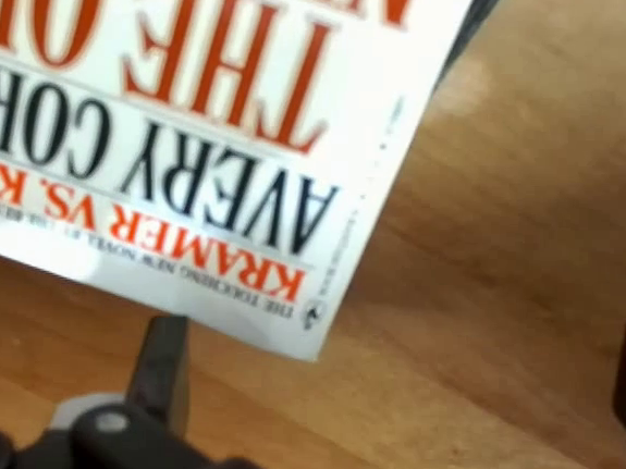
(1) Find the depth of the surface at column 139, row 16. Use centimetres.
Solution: 12.9 centimetres
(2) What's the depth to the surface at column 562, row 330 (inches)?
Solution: 7.9 inches
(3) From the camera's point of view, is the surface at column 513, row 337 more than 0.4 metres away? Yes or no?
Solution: no
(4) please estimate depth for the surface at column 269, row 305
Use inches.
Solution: 5.7 inches
